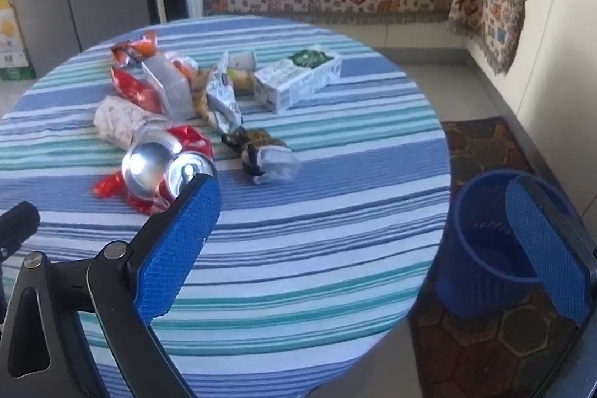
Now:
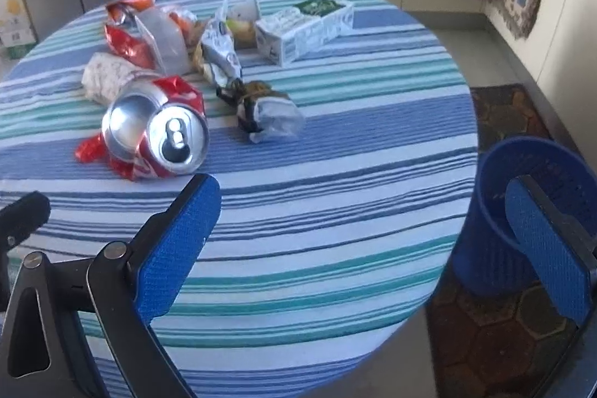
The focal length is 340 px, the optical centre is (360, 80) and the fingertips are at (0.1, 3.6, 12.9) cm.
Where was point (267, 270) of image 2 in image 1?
[267, 292]
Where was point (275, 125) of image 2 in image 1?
[276, 170]
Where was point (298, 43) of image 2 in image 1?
[292, 93]
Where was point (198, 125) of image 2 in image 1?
[208, 169]
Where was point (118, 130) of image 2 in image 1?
[139, 174]
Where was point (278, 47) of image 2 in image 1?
[274, 97]
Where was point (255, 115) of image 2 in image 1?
[258, 161]
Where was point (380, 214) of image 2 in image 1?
[366, 244]
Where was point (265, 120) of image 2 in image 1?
[267, 165]
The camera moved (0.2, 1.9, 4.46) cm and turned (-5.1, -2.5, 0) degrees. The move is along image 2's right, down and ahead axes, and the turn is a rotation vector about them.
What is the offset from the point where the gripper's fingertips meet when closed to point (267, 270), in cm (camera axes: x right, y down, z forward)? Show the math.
Match in image 1: (267, 292)
Lens distortion: too large to triangulate
Depth by eye ≈ 17.3 cm
Right of the camera ≈ -5.5 cm
Down from the camera ≈ 11.3 cm
From the fingertips = (right, down, depth) - fingertips = (-5.5, 11.3, 17.3) - (0.1, 3.6, 12.9) = (-5.6, 7.7, 4.4) cm
Between the fingers? no
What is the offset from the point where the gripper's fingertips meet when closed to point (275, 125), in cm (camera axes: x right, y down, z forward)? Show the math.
Match in image 1: (276, 170)
Lens distortion: too large to triangulate
Depth by eye ≈ 24.8 cm
Right of the camera ≈ -6.4 cm
Down from the camera ≈ 3.4 cm
From the fingertips = (right, down, depth) - fingertips = (-6.4, 3.4, 24.8) - (0.1, 3.6, 12.9) = (-6.5, -0.2, 11.9) cm
Between the fingers? no
